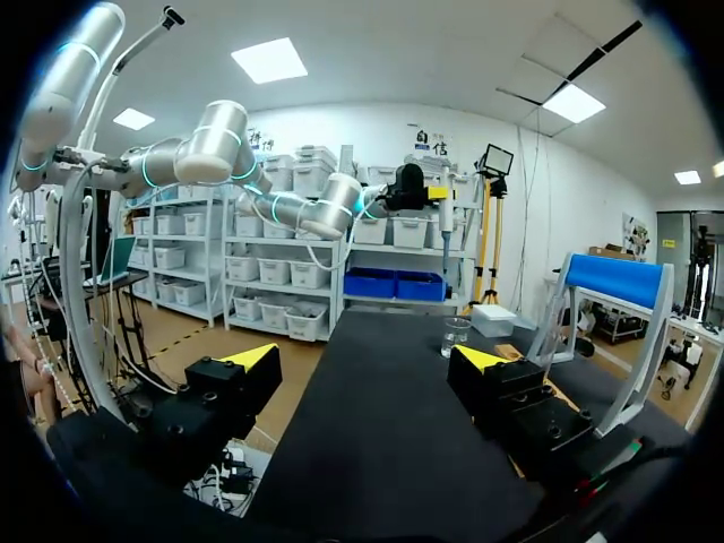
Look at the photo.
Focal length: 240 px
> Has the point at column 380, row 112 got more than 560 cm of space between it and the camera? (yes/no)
no
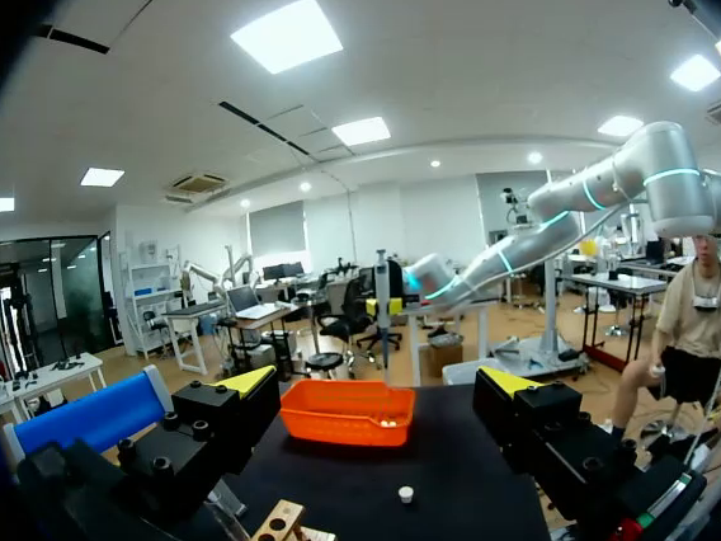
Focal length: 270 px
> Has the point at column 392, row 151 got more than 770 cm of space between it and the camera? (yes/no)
no
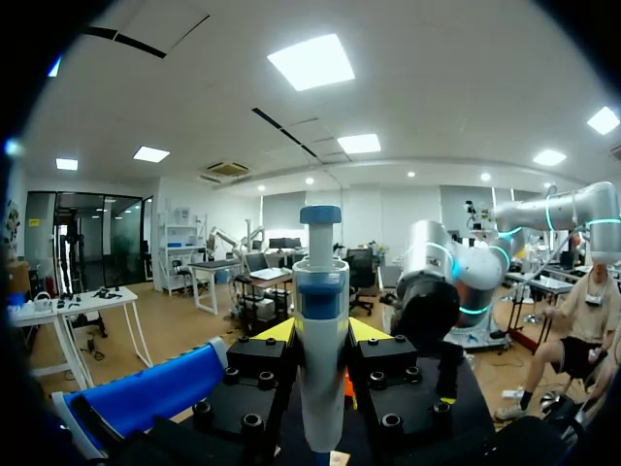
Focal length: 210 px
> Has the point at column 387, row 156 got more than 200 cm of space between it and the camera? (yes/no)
yes
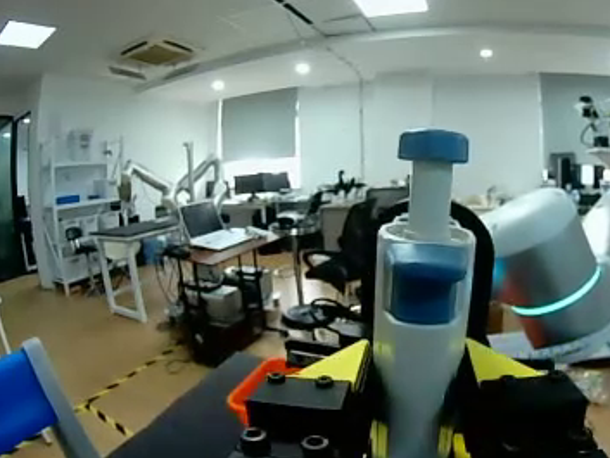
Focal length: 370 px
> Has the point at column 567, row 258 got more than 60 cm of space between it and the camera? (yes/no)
no
